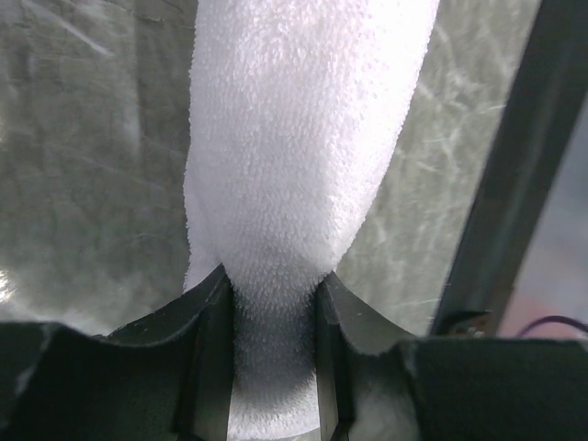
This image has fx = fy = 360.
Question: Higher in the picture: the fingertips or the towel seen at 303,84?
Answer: the towel seen at 303,84

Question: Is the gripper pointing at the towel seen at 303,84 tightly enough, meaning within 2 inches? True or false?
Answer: false

